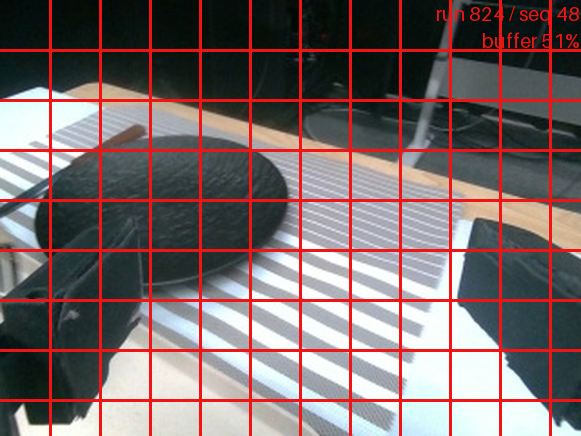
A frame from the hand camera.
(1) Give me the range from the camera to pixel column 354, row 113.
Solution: I'd say 200.1 cm.
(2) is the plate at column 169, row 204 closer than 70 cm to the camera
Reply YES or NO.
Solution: YES.
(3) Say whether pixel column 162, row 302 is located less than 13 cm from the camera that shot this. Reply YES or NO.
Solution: NO.
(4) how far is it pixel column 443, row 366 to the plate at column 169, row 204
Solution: My estimate is 24.2 cm.
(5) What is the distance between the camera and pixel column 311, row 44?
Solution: Around 181.4 cm.
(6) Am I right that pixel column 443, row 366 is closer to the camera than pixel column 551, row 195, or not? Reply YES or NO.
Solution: YES.
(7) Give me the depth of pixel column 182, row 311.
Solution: 26.2 cm, roughly.
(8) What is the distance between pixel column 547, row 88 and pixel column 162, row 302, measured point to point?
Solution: They're about 155.3 cm apart.
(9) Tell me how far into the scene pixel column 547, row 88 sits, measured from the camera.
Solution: Maybe 139.0 cm.
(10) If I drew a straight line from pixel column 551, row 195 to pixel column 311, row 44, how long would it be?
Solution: approx 115.3 cm
